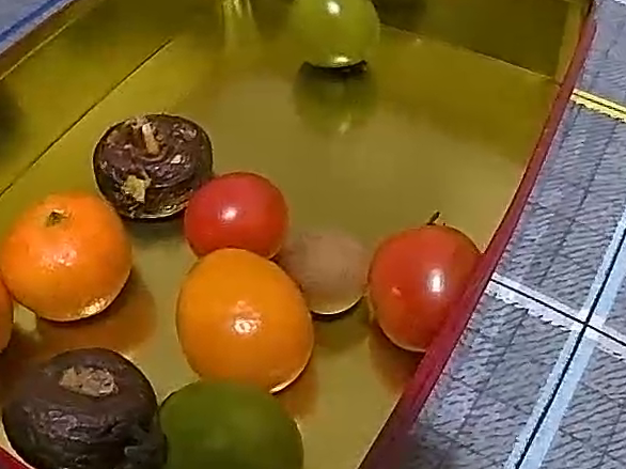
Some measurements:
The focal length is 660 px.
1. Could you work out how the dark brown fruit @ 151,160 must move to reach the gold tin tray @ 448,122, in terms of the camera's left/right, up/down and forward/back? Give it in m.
right by 0.104, up by 0.023, forward by 0.034
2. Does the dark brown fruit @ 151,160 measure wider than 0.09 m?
No.
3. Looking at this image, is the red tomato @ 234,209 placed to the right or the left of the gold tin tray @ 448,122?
left
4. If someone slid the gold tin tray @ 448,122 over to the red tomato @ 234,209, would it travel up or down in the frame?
down
